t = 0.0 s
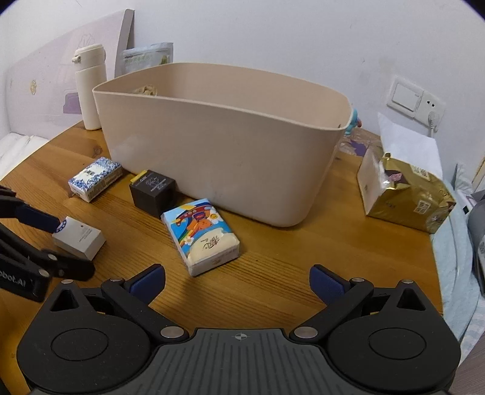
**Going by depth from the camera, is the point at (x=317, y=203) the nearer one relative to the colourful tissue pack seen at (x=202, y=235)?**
No.

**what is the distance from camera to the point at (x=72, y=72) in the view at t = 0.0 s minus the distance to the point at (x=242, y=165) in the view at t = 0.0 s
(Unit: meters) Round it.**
0.39 meters.

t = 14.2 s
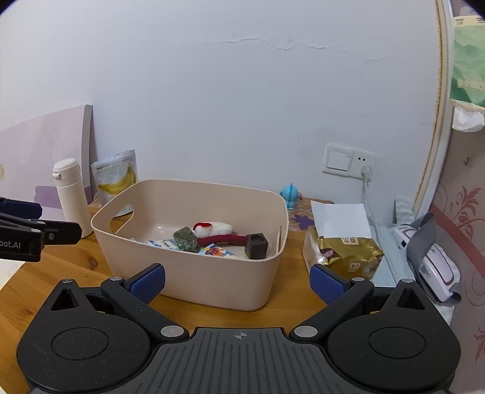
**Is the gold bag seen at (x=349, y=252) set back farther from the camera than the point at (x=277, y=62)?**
No.

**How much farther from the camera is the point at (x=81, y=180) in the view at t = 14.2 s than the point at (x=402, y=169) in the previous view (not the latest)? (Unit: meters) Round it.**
0.17 meters.

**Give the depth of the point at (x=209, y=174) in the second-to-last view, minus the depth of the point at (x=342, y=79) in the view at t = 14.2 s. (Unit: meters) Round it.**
-0.31 meters.

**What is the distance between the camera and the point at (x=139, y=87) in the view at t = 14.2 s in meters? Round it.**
0.57 meters.

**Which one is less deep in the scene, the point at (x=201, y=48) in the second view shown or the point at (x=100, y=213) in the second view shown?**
The point at (x=100, y=213) in the second view shown.

